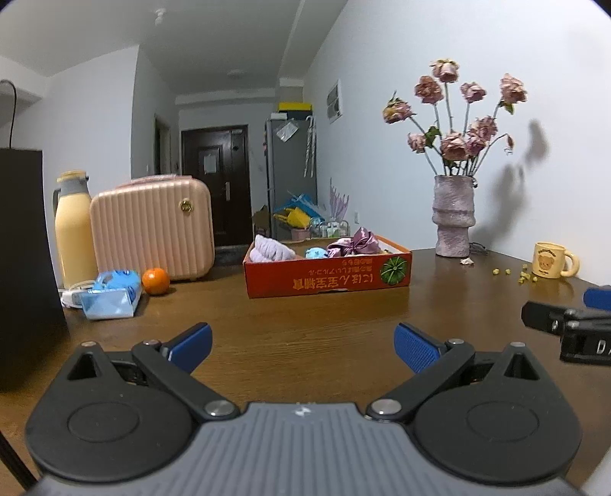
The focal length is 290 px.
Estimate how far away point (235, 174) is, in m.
4.735
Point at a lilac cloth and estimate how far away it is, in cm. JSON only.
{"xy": [271, 250], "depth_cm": 53.4}
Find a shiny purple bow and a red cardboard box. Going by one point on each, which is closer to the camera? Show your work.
Shiny purple bow: pixel (357, 242), depth ≈ 60.7 cm
Red cardboard box: pixel (328, 273), depth ≈ 53.4 cm
Depths: 53.4 < 60.7
Closer: red cardboard box
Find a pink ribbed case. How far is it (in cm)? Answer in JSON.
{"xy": [153, 229], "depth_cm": 58.7}
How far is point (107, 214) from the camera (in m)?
0.551
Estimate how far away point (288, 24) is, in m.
2.196
